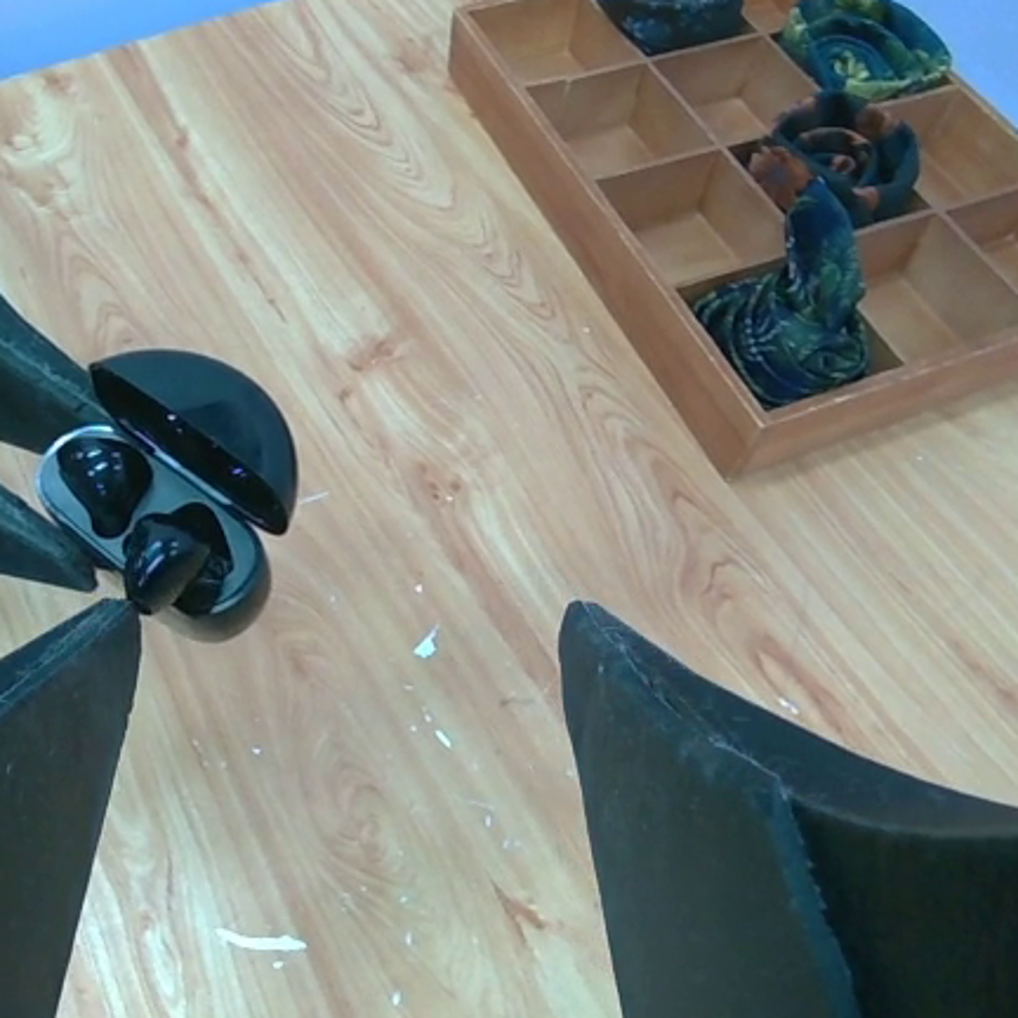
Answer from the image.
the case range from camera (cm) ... 57.4
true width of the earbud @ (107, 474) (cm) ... 1.4
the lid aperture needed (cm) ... 2.0
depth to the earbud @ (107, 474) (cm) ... 16.0
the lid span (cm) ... 3.9
